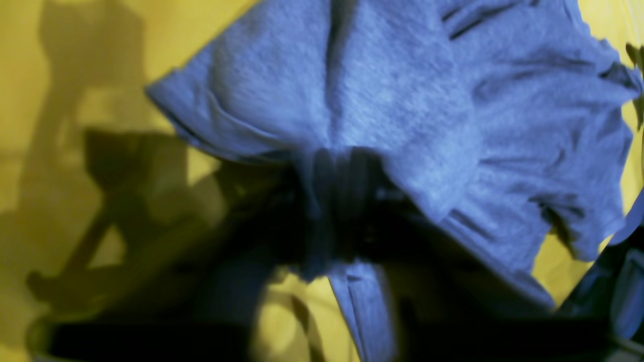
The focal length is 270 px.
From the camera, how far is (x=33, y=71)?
122 mm

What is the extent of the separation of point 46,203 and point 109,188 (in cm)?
2.7

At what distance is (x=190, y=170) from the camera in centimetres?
15.2

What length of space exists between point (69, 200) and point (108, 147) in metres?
0.033

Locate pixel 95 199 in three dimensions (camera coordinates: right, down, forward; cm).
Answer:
(-11.9, 0.8, 13.9)

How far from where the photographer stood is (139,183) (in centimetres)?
14.4

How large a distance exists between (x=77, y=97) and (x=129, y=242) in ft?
0.250

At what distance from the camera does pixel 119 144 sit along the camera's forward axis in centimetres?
13.9

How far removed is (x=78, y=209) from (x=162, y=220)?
38 millimetres

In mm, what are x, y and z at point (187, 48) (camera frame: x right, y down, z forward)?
(-73, -72, 143)

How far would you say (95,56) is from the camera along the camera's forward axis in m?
0.130

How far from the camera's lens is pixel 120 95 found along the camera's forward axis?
0.136m

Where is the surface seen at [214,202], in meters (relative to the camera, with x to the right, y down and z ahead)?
(-0.064, 0.010, 0.154)

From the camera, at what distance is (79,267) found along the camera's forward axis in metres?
0.140

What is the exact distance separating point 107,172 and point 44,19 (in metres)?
0.073

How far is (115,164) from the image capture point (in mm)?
140

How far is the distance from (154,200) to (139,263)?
0.036 metres

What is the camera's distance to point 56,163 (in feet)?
0.428
